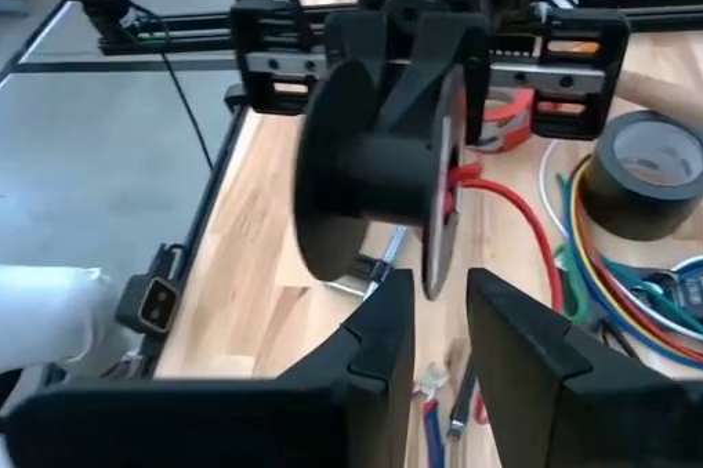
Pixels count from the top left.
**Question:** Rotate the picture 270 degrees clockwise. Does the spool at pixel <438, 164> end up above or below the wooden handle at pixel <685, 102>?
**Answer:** below

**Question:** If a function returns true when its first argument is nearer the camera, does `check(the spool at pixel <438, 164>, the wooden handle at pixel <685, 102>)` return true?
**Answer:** yes

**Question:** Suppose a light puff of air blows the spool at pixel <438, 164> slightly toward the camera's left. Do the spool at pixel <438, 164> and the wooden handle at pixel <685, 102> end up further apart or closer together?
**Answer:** further apart

